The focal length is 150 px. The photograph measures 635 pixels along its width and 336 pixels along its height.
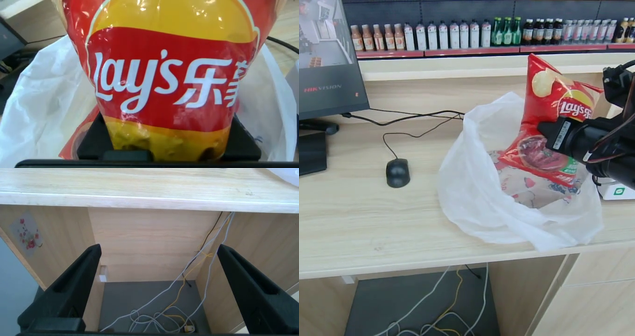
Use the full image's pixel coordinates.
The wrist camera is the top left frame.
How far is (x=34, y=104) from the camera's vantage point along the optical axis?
0.17m

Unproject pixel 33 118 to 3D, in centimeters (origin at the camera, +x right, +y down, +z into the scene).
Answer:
(-12.8, 3.8, 16.6)

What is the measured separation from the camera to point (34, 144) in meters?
0.16

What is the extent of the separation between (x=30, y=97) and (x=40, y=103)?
0.048 ft

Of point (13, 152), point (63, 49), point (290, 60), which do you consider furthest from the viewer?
point (290, 60)

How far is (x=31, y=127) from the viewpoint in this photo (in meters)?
0.16

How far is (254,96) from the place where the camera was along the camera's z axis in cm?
14.5

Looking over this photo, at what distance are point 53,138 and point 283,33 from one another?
0.37 m

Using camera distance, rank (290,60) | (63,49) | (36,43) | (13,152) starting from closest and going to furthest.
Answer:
(13,152), (63,49), (290,60), (36,43)

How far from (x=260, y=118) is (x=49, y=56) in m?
0.22

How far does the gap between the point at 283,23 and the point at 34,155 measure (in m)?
0.40

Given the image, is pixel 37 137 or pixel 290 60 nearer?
pixel 37 137

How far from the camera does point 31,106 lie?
0.536ft

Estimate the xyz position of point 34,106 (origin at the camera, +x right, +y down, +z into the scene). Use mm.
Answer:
(-128, 25, 167)

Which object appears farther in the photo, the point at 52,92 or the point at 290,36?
the point at 290,36

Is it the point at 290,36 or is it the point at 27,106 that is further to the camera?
the point at 290,36

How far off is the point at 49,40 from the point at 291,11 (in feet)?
1.93

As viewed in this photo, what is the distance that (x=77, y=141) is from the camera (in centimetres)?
11.4

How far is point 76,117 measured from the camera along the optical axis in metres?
0.24

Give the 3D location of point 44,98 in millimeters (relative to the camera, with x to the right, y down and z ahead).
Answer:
(-125, 17, 178)

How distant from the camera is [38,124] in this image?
0.17 metres

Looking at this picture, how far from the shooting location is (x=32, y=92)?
0.16 meters

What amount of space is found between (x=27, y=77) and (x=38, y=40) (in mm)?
402
